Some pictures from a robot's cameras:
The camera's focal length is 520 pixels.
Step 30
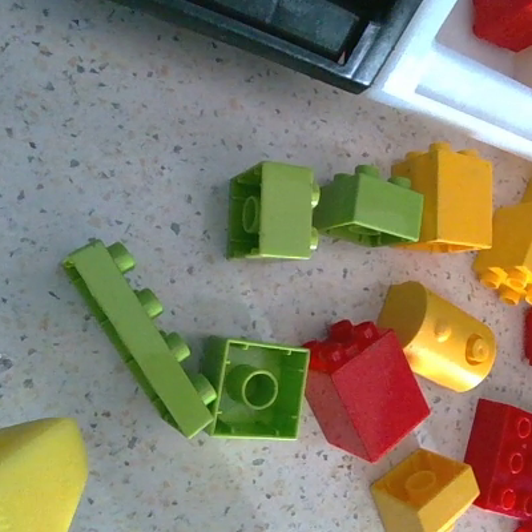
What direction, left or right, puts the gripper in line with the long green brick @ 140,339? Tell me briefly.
Confirmed: left.
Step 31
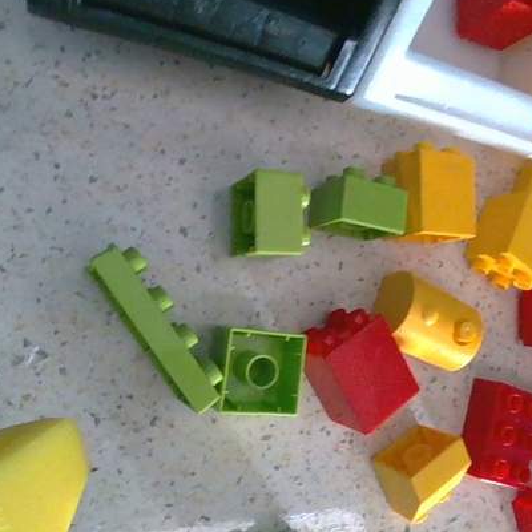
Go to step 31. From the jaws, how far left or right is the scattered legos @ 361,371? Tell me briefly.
About 0.8 cm to the right.
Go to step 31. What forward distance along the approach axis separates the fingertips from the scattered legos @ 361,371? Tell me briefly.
Approximately 9.6 cm.
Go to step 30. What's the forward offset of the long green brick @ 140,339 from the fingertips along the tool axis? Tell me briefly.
About 5.2 cm, forward only.
